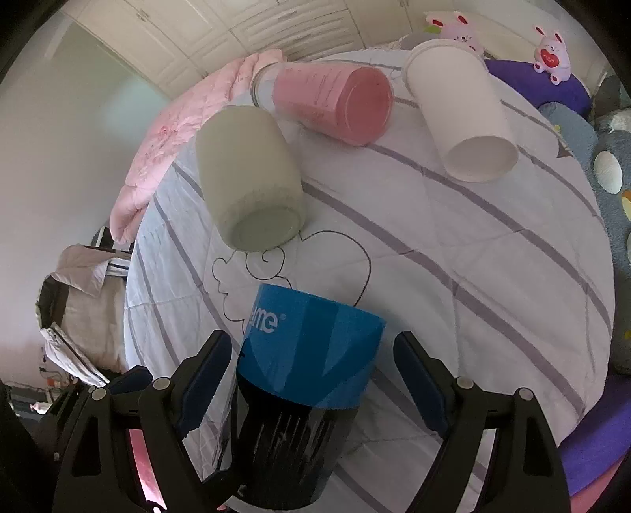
- I'm trying to tell which is farther from the camera, the point near column 493, row 257 or the point at column 419, row 202.
- the point at column 419, row 202
- For this image, determine the depth of the grey-green cup near column 249, row 178.
- roughly 13.4 cm
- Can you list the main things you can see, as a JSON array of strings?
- ["blue and black container", "grey-green cup", "pink cup", "white paper cup", "white quilted cover with grey stripes", "pink quilted bedding", "beige fabric bag", "white cabinets", "small pink toy figures", "black gripper fingers"]
- Which object lies further away from the lens, the point at column 318, row 186 or the pink cup near column 335, row 103?
- the point at column 318, row 186
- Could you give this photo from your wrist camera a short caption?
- Gripper reaching for a blue-and-black container
- What's the depth to the white paper cup near column 462, row 111?
- roughly 9.4 cm
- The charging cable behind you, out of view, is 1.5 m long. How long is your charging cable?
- The charging cable is 1.5 m long.
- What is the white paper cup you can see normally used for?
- Holding drinks
